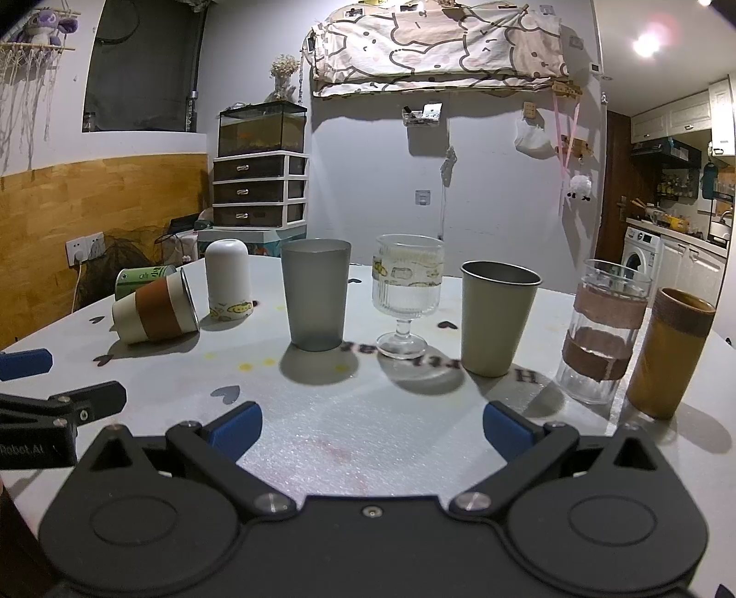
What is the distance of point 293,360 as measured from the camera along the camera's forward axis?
0.35m

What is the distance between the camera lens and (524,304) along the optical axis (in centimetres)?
29.2

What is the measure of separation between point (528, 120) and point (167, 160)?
1418mm

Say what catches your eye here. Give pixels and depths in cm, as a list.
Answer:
- amber cup [669,352]: 23.1 cm

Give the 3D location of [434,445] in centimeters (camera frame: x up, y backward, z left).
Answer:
(-9.4, -24.1, -4.4)

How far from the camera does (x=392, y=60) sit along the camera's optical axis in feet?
3.22

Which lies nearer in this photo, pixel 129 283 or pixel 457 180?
pixel 129 283

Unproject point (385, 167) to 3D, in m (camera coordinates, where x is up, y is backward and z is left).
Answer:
(0.565, -1.185, -0.036)

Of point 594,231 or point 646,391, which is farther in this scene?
point 594,231

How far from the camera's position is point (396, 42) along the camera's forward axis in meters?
0.95

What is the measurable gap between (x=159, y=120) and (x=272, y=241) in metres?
0.84

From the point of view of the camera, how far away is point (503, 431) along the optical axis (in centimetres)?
10.9

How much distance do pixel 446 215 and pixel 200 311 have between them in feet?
3.19

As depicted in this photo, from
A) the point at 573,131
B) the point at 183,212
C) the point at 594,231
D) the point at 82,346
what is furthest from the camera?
the point at 183,212

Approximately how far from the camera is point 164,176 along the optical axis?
44.78 inches

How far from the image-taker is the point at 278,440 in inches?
9.36

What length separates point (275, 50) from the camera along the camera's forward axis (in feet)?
3.55

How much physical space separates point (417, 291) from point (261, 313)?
243 mm
